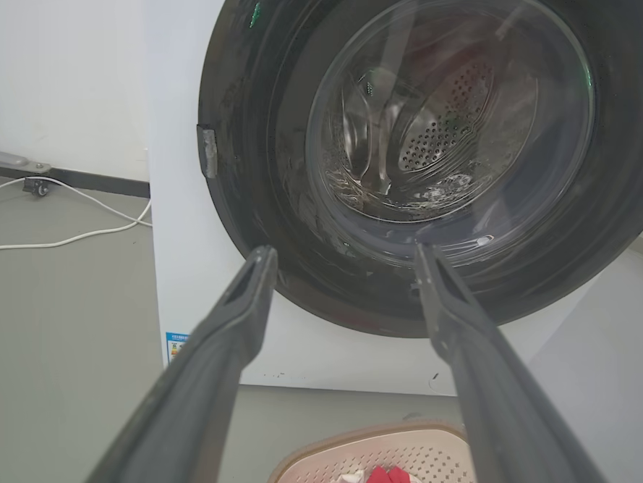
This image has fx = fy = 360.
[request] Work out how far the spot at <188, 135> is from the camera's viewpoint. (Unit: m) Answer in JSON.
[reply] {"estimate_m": 0.366}
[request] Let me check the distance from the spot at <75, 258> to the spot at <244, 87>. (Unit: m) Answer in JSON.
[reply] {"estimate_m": 0.772}
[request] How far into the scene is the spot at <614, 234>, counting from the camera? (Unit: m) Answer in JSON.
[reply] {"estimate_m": 0.387}
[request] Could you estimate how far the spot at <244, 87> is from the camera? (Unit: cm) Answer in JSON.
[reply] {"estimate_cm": 32.1}
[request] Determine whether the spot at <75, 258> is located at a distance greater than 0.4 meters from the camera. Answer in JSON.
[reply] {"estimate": true}
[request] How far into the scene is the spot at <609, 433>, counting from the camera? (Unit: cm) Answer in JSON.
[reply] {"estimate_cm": 67.1}
